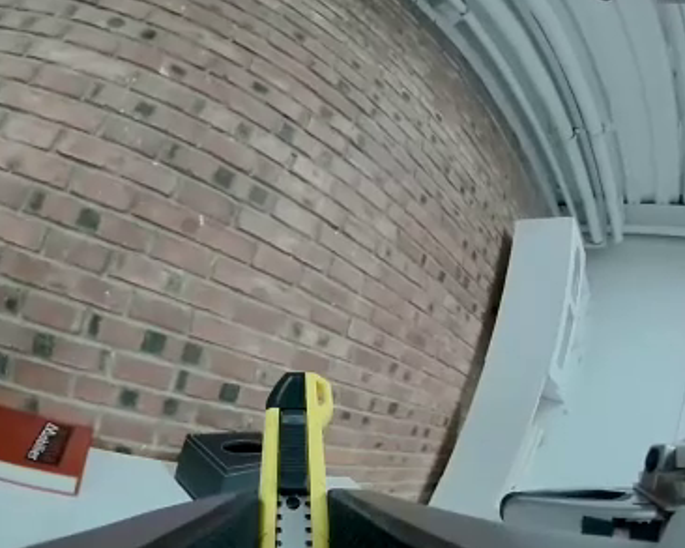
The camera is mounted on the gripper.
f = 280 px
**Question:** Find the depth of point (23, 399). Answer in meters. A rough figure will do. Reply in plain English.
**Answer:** The distance from the camera to point (23, 399) is 0.26 m.

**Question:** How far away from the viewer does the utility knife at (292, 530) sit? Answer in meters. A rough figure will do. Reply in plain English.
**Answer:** The depth of the utility knife at (292, 530) is 0.07 m.

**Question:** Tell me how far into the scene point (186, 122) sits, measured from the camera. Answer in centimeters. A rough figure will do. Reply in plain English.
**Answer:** Point (186, 122) is at a depth of 49 cm.

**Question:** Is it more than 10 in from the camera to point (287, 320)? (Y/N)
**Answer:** Y

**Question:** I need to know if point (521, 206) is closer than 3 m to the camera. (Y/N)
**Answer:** Y

